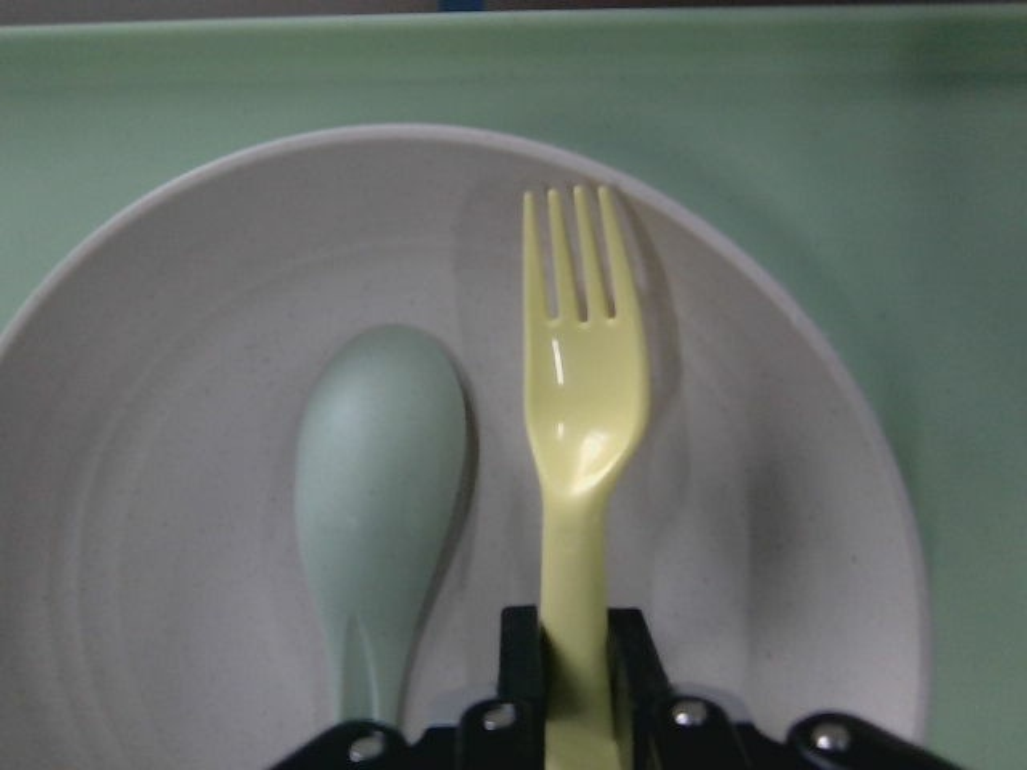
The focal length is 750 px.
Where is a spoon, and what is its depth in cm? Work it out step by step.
Position in the image: (382, 466)
Endpoints: (296, 516), (459, 531)
Apparent size = sqrt((459 - 296)**2 + (531 - 516)**2) = 164 px
Physical size ~ 3.4 cm
Depth = focal length * physical size / apparent size = 750 * 3.4 / 164 = 15.5 cm
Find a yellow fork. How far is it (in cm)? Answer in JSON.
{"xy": [581, 403], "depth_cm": 15.0}
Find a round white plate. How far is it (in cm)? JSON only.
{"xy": [161, 403], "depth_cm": 16.0}
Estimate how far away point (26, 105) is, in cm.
16.9
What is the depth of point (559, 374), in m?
0.15
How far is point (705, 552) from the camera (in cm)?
15.7
